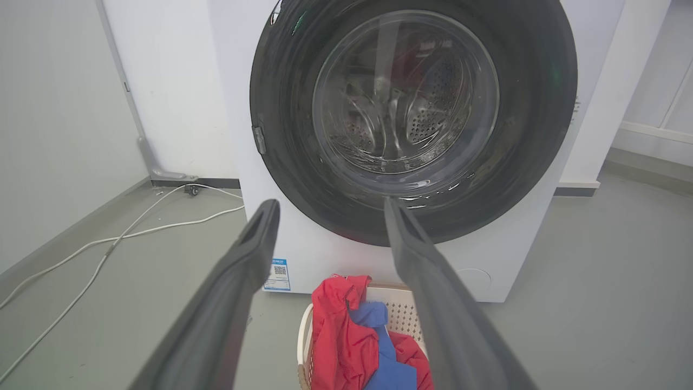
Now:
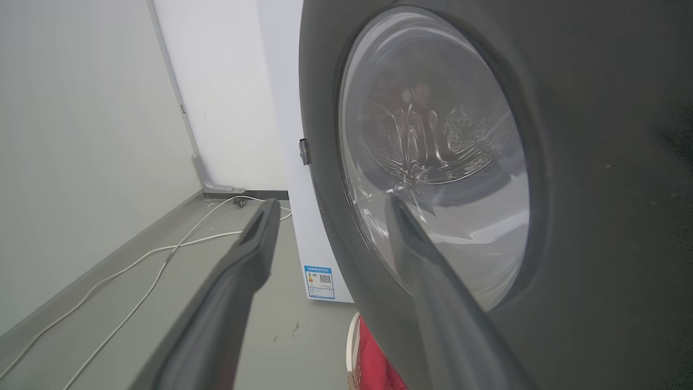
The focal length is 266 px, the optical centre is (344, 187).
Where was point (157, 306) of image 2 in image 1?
[95, 304]
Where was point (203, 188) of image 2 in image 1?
[151, 175]
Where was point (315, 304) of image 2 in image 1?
[270, 296]
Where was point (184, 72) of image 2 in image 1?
[128, 47]
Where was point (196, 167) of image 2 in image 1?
[142, 152]
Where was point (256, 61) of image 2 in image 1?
[210, 39]
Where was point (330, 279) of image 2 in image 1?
[285, 271]
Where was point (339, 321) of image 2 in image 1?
[293, 312]
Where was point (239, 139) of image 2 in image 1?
[191, 123]
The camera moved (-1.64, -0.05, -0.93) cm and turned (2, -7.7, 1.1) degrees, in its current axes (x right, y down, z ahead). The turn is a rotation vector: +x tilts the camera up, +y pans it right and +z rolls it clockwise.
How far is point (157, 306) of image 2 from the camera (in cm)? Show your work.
In image 1: (95, 304)
Lens distortion: too large to triangulate
Depth ~ 77.1 cm
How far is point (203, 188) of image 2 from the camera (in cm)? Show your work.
In image 1: (151, 175)
Lens distortion: small
Without the rotation = (151, 175) rotated by (-2, 7.7, -1.1) degrees = (201, 188)
Shift in x = 201 - 203 = -2 px, too small to triangulate
Depth ~ 131.6 cm
